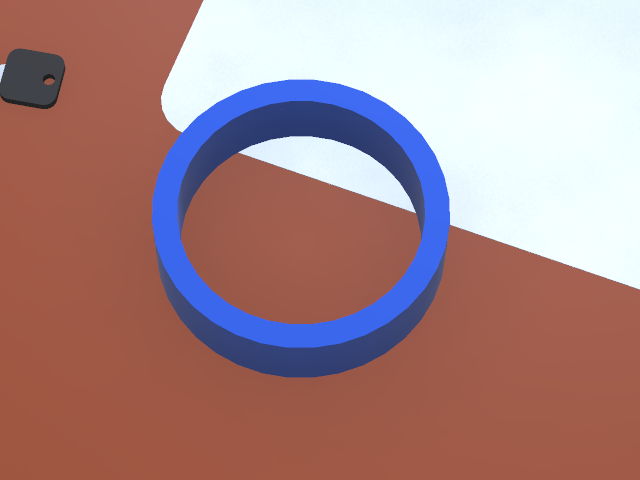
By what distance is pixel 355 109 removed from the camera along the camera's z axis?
748mm

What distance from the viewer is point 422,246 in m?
0.729

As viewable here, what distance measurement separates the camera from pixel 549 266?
75.3 cm

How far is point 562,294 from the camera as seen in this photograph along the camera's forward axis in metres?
0.749

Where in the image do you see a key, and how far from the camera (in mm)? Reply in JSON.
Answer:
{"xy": [31, 78], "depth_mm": 777}

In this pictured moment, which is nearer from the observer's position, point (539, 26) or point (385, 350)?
point (385, 350)

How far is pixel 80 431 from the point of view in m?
0.729

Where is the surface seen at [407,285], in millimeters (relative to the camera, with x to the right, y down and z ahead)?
(26, 14, 723)

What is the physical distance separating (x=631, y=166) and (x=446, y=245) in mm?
73

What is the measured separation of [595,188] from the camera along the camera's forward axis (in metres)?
0.764

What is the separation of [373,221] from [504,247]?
4.2cm

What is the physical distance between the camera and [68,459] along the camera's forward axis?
72.5 centimetres

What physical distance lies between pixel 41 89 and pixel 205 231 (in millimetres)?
73

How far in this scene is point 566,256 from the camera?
2.474 ft

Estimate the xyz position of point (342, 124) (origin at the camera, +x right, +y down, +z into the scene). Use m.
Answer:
(0.007, -0.037, 0.759)
